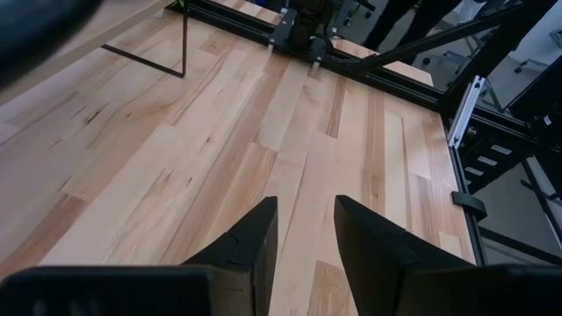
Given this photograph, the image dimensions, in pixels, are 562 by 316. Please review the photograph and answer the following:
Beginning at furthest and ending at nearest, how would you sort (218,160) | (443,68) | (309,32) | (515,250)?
(443,68)
(515,250)
(309,32)
(218,160)

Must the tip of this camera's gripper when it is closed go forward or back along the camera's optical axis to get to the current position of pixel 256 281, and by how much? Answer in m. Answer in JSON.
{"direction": "back", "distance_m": 0.046}

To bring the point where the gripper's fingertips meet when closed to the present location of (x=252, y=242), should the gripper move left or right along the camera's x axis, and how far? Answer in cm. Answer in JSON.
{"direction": "left", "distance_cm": 1.7}

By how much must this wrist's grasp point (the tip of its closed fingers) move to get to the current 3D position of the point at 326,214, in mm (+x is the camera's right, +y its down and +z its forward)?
(49, 55, 281)

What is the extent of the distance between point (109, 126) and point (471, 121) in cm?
72.6

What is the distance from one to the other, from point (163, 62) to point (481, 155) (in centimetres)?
75.0

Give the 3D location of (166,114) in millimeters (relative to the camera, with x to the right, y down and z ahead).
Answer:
(-177, -70, 431)

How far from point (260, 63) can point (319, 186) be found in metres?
0.314

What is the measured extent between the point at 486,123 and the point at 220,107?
0.597 metres

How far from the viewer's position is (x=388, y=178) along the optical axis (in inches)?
18.54

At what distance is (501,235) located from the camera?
5.695ft

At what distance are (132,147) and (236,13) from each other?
455 millimetres

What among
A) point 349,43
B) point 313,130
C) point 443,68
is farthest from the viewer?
point 443,68

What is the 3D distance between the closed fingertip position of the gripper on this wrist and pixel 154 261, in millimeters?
247

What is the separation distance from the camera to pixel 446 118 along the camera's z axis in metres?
0.651

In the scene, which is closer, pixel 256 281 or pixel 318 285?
pixel 256 281

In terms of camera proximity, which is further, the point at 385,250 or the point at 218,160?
the point at 218,160

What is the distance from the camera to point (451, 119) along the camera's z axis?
0.646 metres

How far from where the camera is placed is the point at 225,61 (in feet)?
1.852

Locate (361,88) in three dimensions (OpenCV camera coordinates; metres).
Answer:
(0.177, -0.163, 0.640)

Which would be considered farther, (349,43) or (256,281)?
(349,43)

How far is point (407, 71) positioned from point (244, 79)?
0.472m

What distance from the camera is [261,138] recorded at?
45.1cm

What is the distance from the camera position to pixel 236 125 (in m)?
0.454

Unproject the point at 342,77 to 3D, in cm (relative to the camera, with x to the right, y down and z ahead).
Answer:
(13.6, -18.9, 64.8)

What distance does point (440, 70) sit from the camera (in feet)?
10.210

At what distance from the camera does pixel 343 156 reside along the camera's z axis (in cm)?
47.5
